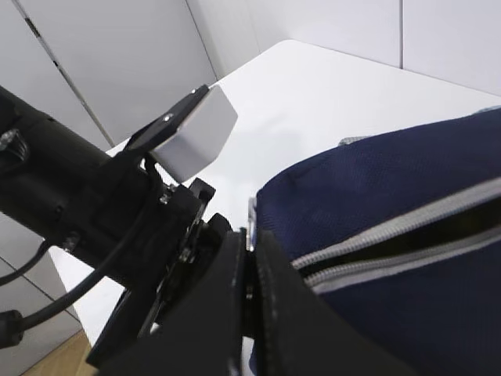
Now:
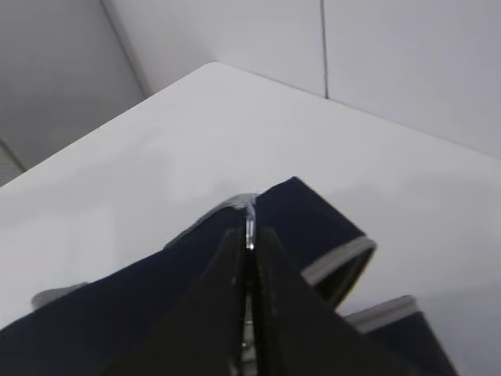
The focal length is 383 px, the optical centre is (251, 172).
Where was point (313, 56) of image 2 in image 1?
[389, 26]
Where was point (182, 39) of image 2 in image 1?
[257, 19]
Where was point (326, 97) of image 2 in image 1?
[401, 67]
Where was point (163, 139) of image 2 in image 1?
[242, 110]
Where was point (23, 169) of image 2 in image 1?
[112, 145]
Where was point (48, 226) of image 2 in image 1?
hidden
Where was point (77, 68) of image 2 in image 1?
[160, 52]
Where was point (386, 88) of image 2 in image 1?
[465, 55]
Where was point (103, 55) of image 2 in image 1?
[182, 39]
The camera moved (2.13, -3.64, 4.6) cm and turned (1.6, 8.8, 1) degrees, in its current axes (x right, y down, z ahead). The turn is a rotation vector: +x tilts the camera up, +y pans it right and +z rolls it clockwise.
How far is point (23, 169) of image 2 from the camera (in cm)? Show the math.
In image 1: (112, 145)
Lens distortion: small
Without the rotation = (112, 145) rotated by (-1.6, -8.8, -1) degrees = (41, 157)
Shift in x = 41 - 23 = 18 px
Pixels from centre = 41 - 251 = -210 px
Depth = (focal length × move right - pixels from centre × move ahead) / shift = (383 × 2.13 - (-210) × 4.6) / 18 = (815.79 - (-966)) / 18 = 1781.79 / 18 = 99.0 cm
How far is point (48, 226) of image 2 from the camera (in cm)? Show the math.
In image 1: hidden, so can't triangulate
Estimated depth ≈ 54.1 cm
